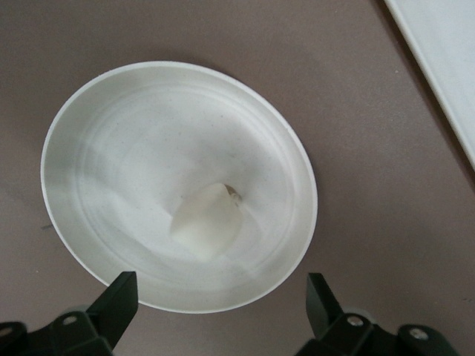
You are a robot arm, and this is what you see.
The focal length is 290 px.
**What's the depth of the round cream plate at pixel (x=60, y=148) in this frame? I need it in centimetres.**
about 19.8 centimetres

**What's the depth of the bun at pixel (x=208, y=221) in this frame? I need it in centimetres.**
about 21.1 centimetres

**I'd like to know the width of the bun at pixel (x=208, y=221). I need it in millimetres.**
about 49 millimetres

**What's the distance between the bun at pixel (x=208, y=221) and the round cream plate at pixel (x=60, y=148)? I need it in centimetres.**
about 11.5 centimetres

